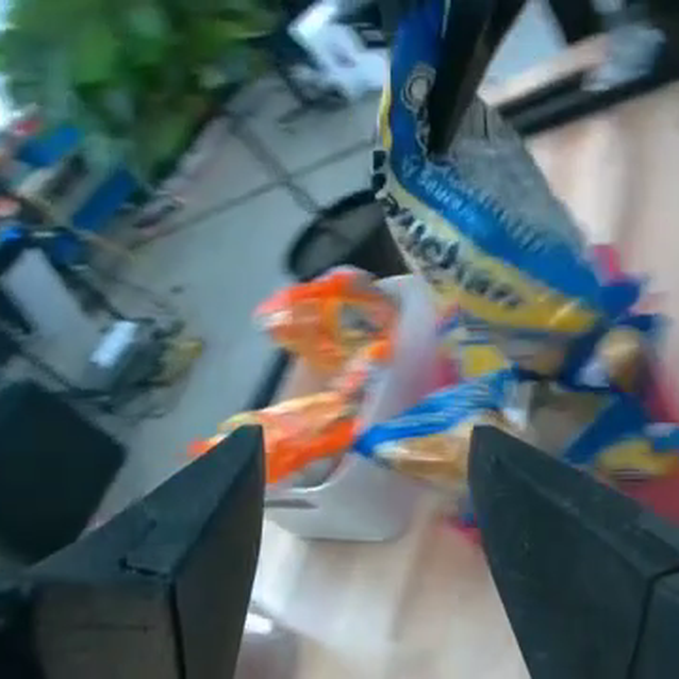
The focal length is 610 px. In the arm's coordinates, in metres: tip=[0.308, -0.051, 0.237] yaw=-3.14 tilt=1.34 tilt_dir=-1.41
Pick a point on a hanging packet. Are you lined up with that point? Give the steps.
Hanging packet: pixel (496, 227)
Spot straight below the gripper: below the image
Error right in the image: about 0.038 m
Error up in the image: about 0.116 m
Image right, in the arm's axes = (cos(yaw), sin(yaw)) = (cos(-3.14), sin(-3.14)) = (-1.000, -0.002)
Image up, in the arm's axes = (-sin(yaw), cos(yaw)) = (0.002, -1.000)
Move = error right * image right + error up * image up = 0.038 * (-1.000, -0.002) + 0.116 * (0.002, -1.000) = (-0.038, -0.116) m
New position = tip + move = (0.308, -0.051) + (-0.038, -0.116) = (0.270, -0.167) m
Distance to move = sqrt((-0.038)^2 + (-0.116)^2) = 0.122 m
Lined up (within 0.02 m)? 0.122 >= 0.02, so no
